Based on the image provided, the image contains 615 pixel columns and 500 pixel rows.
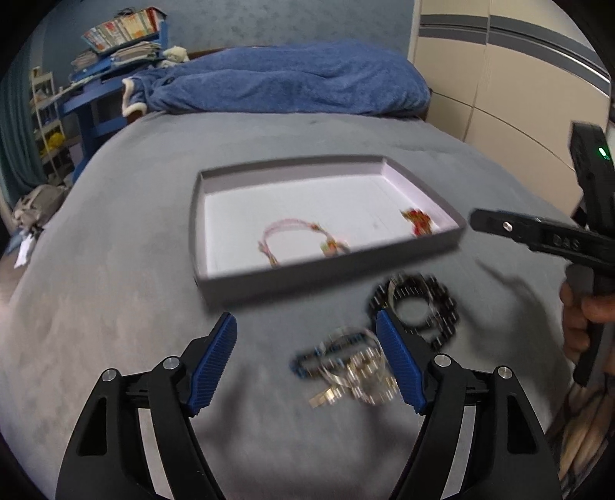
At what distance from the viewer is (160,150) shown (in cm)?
43.5

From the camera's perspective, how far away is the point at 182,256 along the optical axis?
0.705 ft

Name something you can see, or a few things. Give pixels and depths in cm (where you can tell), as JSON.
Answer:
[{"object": "shallow grey box", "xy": [326, 269], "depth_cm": 18.7}, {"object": "pink cord bracelet", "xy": [295, 240]}, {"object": "bed", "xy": [115, 308], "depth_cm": 16.0}]

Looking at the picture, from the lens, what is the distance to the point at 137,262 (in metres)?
0.20

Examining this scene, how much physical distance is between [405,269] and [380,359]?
0.338 ft

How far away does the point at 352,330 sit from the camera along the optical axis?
0.563 feet

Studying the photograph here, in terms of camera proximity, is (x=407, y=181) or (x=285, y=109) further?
(x=285, y=109)

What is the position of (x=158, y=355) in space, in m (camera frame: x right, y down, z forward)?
(-0.111, 0.076, 0.139)

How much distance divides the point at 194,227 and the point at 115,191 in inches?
10.36

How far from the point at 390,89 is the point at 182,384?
44.37 inches

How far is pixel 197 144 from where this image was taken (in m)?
0.47

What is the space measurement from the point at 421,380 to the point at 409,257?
178mm

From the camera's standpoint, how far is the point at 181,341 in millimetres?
151

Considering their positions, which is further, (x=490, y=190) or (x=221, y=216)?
(x=490, y=190)

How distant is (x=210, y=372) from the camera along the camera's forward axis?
0.07 metres

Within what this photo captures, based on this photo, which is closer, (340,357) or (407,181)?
(340,357)

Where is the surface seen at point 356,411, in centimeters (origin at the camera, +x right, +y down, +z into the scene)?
(3.1, 10.1, 12.5)

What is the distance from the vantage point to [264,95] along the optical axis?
792 millimetres
